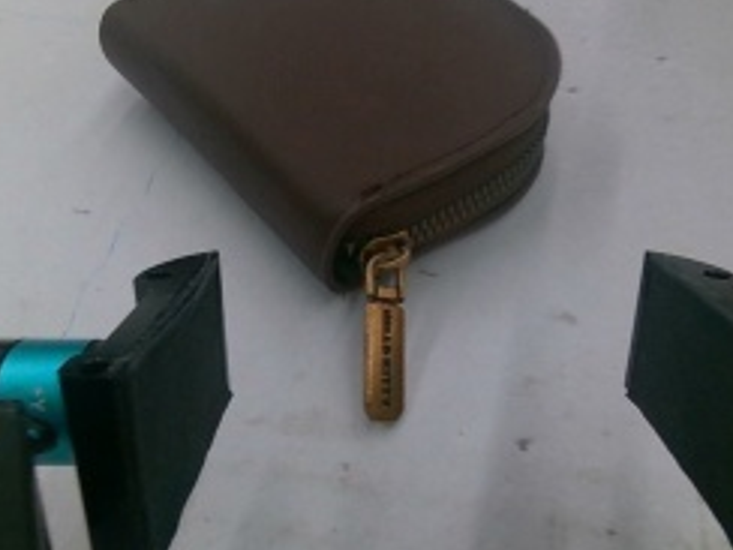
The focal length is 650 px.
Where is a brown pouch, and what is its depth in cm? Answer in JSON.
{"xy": [346, 73], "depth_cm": 14.4}
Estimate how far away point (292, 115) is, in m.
0.138
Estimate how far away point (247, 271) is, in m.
0.152
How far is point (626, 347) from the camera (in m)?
0.140
